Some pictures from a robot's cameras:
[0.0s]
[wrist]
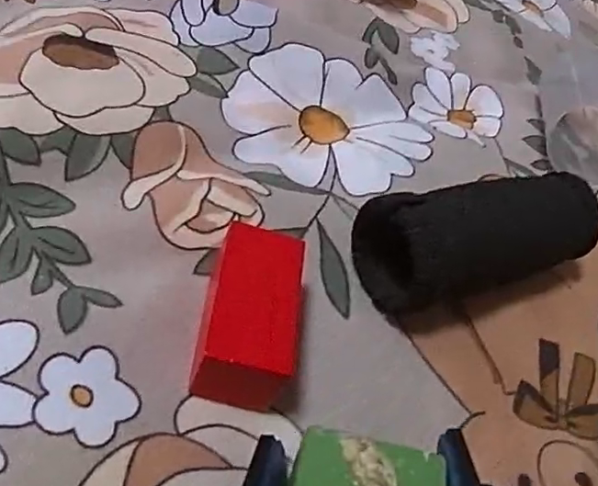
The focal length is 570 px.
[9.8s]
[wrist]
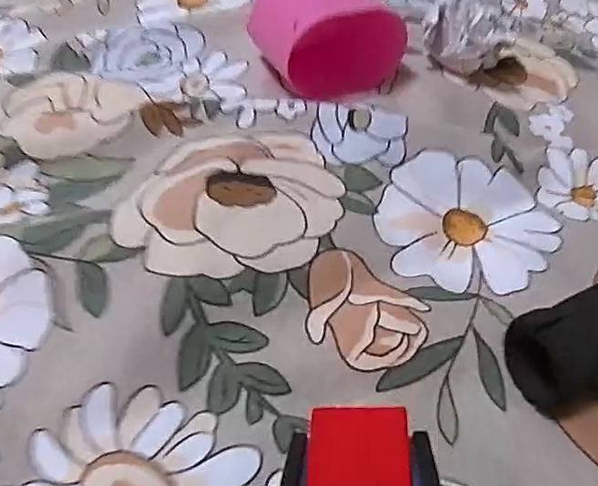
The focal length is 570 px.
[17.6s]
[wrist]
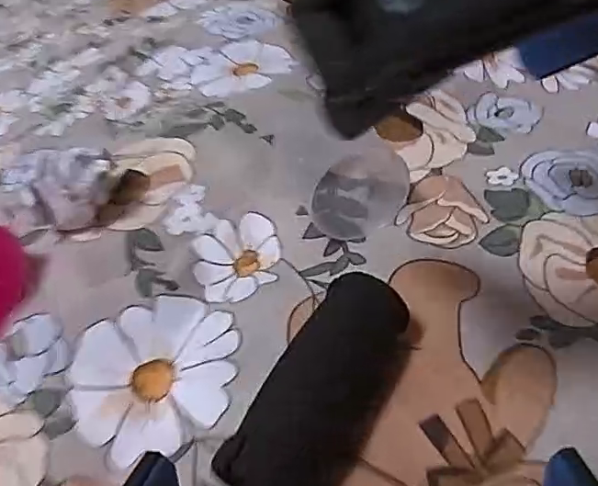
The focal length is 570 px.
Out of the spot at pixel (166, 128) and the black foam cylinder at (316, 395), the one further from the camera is the spot at pixel (166, 128).
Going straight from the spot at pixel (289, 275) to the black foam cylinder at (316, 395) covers 8.1 cm.
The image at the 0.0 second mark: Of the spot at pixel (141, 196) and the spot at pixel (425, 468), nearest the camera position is the spot at pixel (425, 468).
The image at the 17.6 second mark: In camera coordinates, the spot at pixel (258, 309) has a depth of 23.1 cm.
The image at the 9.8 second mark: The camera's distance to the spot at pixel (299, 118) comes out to 25.9 cm.
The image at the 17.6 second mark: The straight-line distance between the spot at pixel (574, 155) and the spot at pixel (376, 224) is 11.6 cm.
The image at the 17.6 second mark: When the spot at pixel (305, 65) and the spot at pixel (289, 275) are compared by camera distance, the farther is the spot at pixel (305, 65).
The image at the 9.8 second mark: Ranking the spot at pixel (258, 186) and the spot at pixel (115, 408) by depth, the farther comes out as the spot at pixel (258, 186).
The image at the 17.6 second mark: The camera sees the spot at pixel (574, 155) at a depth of 26.8 cm.
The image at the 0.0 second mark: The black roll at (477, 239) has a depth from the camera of 14.6 cm.
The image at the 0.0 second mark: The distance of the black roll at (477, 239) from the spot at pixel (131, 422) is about 9.8 cm.
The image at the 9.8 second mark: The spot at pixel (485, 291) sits 19.8 cm from the camera.
